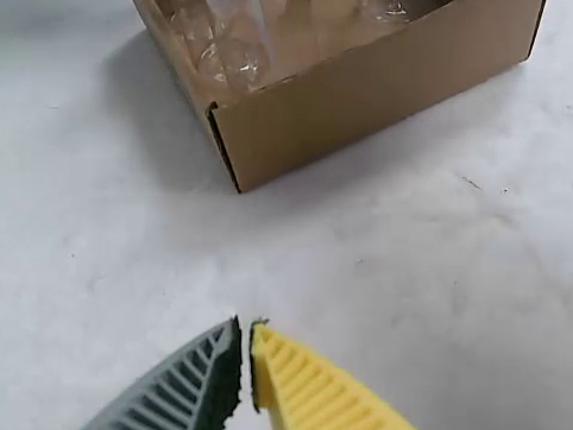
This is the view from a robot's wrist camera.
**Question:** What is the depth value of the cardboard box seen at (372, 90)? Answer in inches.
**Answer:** The cardboard box seen at (372, 90) sits about 9.1 in away.

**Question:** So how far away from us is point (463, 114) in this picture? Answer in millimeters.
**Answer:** That's 252 mm.

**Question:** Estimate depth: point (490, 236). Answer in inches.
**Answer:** 8.3 in.

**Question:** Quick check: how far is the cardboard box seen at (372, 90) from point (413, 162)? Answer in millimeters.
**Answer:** Roughly 36 mm in a straight line.

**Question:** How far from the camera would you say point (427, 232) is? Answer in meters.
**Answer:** Approximately 0.217 m.

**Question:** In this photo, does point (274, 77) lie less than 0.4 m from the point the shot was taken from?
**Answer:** Yes

